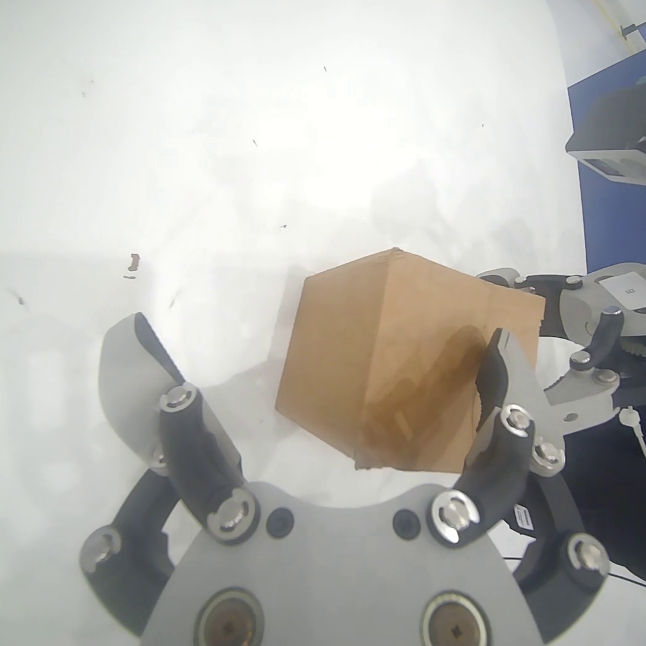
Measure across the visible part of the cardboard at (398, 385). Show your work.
Real size ≈ 8.2 cm
Opposite edges: (371, 467), (439, 265)
Size in the image = √((439 - 371)² + (467 - 265)²) = 213 px
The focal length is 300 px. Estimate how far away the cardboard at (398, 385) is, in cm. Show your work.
Distance from the camera = focal length · real size / size in the image = 300 · 8.2 / 213 = 11.5 cm
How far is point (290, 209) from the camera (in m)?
0.173
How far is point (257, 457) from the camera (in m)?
0.159
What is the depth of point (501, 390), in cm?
9.5
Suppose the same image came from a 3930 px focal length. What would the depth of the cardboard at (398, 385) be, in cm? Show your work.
Distance from the camera = focal length · real size / size in the image = 3930 · 8.2 / 213 = 151.3 cm
